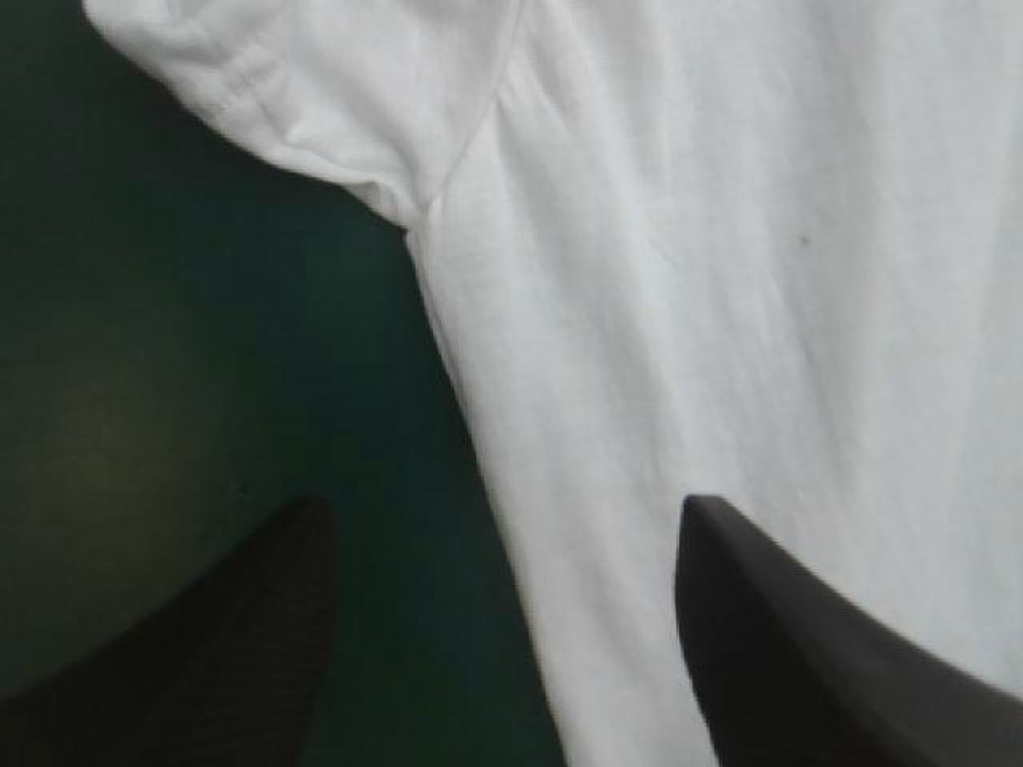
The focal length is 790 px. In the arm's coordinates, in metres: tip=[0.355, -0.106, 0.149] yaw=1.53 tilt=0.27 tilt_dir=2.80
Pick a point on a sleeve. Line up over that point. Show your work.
Sleeve: at (306, 96)
Spot straight below the gripper: (487, 447)
Gap right in the picture ≈ -0.037 m
Gap up in the picture ≈ 0.081 m
Picture right, in the arm's axes = (cos(yaw), sin(yaw)) = (cos(1.53), sin(1.53)) = (0.041, 0.999)
Picture up, in the arm's axes = (-sin(yaw), cos(yaw)) = (-0.999, 0.041)
Move = gap right × picture right + gap up × picture up = -0.037 × (0.041, 0.999) + 0.081 × (-0.999, 0.041) = (-0.082, -0.034) m
Target = tip + move = (0.355, -0.106) + (-0.082, -0.034) = (0.273, -0.140) m
Distance to move = √((-0.082)² + (-0.034)²) = 0.089 m
Lined up already (within 0.02 m)? 0.089 ≥ 0.02, so no
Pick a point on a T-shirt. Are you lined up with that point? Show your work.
T-shirt: at (720, 288)
Spot straight below the gripper: (487, 447)
Gap right in the picture ≈ 0.057 m
Gap up in the picture ≈ 0.036 m
Picture right, in the arm's axes = (cos(yaw), sin(yaw)) = (cos(1.53), sin(1.53)) = (0.041, 0.999)
Picture up, in the arm's axes = (-sin(yaw), cos(yaw)) = (-0.999, 0.041)
Move = gap right × picture right + gap up × picture up = 0.057 × (0.041, 0.999) + 0.036 × (-0.999, 0.041) = (-0.034, 0.058) m
Target = tip + move = (0.355, -0.106) + (-0.034, 0.058) = (0.321, -0.048) m
Distance to move = √((-0.034)² + 0.058²) = 0.067 m
Lined up (within 0.02 m)? 0.067 ≥ 0.02, so no
